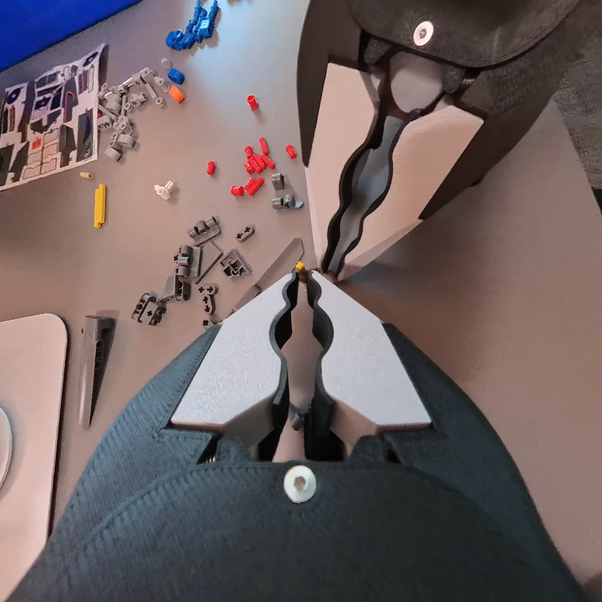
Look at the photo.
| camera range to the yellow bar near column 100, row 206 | 24.5 cm |
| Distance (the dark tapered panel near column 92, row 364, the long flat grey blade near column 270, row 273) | 15.7 cm |
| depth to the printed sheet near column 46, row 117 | 29.9 cm |
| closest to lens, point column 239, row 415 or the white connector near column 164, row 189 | point column 239, row 415 |
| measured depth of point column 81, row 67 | 29.7 cm |
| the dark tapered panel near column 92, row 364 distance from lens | 20.5 cm |
